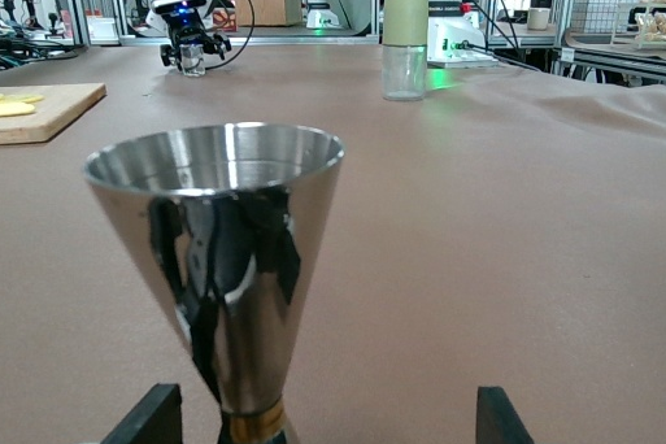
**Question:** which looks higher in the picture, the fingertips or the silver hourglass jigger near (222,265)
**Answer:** the silver hourglass jigger near (222,265)

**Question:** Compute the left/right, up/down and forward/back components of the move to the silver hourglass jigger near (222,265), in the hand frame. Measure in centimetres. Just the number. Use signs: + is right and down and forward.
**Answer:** -1.4, -5.8, -7.0

